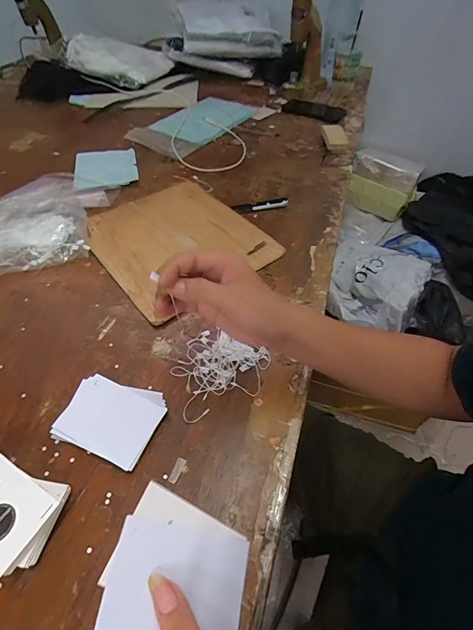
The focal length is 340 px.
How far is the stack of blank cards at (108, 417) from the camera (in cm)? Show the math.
Edge pixels: (71, 399), (152, 436)
True size ≈ 9.7 cm
Apparent size = √((152 - 71)² + (436 - 399)²) = 89 px
Distance from the camera = focal length · true size / apparent size = 340 · 9.7 / 89 = 37.1 cm
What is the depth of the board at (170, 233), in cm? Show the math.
Edge pixels: (132, 302), (263, 231)
True size ≈ 24.8 cm
Apparent size = √((263 - 132)² + (302 - 231)²) = 149 px
Distance from the camera = focal length · true size / apparent size = 340 · 24.8 / 149 = 56.6 cm
